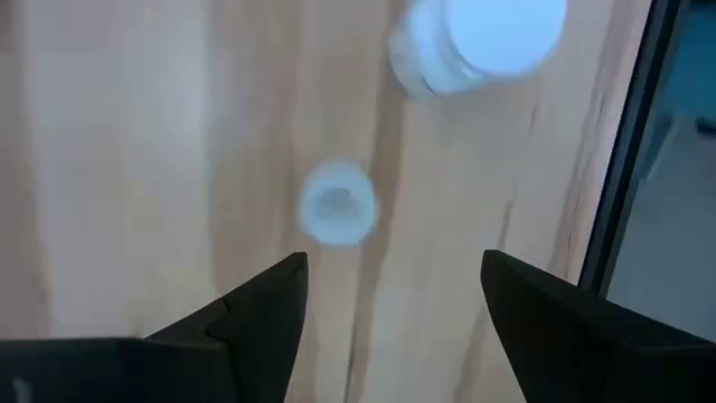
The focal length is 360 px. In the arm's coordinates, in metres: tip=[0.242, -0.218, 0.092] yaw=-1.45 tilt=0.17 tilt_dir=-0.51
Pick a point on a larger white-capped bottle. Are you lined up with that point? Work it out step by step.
Larger white-capped bottle: pixel (486, 36)
Spot straight below the gripper: (362, 202)
Gap right in the image: about 0.030 m
Gap up in the image: about 0.069 m
Image right, in the arm's axes = (cos(yaw), sin(yaw)) = (cos(-1.45), sin(-1.45)) = (0.121, -0.993)
Image up, in the arm's axes = (-sin(yaw), cos(yaw)) = (0.993, 0.121)
Move = gap right * image right + gap up * image up = 0.030 * (0.121, -0.993) + 0.069 * (0.993, 0.121) = (0.072, -0.021) m
Goal = tip + move = (0.242, -0.218) + (0.072, -0.021) = (0.314, -0.239) m
Length of the move = sqrt(0.072^2 + (-0.021)^2) = 0.075 m
Lined up (within 0.02 m)? 0.075 >= 0.02, so no
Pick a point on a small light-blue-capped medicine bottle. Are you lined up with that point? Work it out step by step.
Small light-blue-capped medicine bottle: pixel (335, 202)
Spot straight below the gripper: (362, 202)
Gap right in the image: about -0.017 m
Gap up in the image: about 0.012 m
Image right, in the arm's axes = (cos(yaw), sin(yaw)) = (cos(-1.45), sin(-1.45)) = (0.121, -0.993)
Image up, in the arm's axes = (-sin(yaw), cos(yaw)) = (0.993, 0.121)
Move = gap right * image right + gap up * image up = -0.017 * (0.121, -0.993) + 0.012 * (0.993, 0.121) = (0.010, 0.018) m
Goal = tip + move = (0.242, -0.218) + (0.010, 0.018) = (0.252, -0.200) m
Length of the move = sqrt(0.010^2 + 0.018^2) = 0.021 m
Lined up (within 0.02 m)? 0.021 >= 0.02, so no
